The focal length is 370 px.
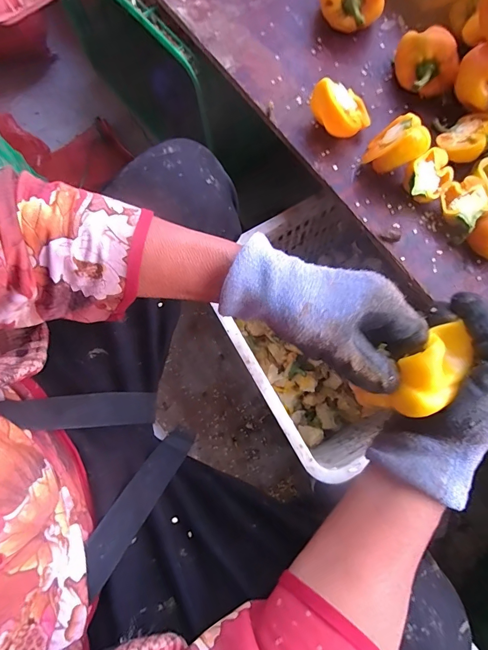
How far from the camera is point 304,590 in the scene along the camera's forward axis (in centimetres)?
24.7

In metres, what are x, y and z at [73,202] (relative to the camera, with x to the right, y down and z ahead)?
(-0.113, -0.081, 0.245)

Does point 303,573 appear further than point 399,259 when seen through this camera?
No

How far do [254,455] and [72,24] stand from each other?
110.2 cm

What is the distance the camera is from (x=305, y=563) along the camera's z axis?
0.861ft

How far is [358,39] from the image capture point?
51.8 centimetres

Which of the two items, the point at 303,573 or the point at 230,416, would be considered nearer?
the point at 303,573

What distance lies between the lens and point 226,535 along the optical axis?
1.109 ft

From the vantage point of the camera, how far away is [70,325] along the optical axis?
39.9cm

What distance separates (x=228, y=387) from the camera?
2.566 feet

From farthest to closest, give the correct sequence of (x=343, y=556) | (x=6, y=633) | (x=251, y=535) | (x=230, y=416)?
(x=230, y=416) > (x=251, y=535) > (x=343, y=556) > (x=6, y=633)

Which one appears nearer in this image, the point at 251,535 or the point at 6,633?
the point at 6,633

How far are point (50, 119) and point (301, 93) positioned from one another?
0.760m

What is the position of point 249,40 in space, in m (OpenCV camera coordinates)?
(0.008, -0.400, 0.521)

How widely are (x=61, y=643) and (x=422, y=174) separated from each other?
0.530 metres

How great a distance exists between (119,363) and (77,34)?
0.979 m

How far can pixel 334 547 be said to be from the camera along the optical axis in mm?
256

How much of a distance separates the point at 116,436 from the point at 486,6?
0.599 meters

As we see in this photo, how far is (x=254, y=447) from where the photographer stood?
75.6 cm

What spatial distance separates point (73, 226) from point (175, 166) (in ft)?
0.498

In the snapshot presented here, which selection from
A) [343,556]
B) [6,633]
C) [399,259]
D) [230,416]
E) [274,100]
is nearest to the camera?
[6,633]

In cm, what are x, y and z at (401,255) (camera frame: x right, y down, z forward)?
(18.4, -8.1, 43.4)

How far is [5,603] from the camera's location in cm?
18.9
